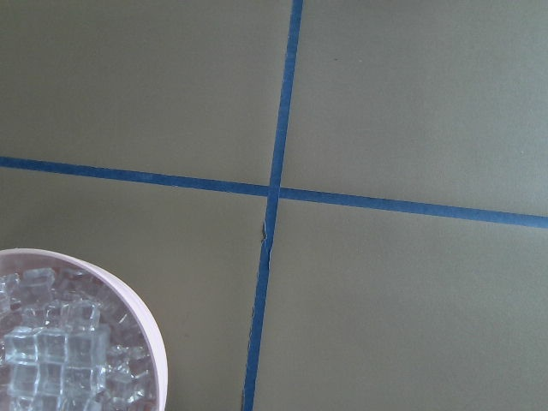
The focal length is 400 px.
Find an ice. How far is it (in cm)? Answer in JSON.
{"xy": [20, 342], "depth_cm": 30.7}
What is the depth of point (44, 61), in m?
0.394
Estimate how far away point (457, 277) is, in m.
0.356
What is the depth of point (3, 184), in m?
0.385
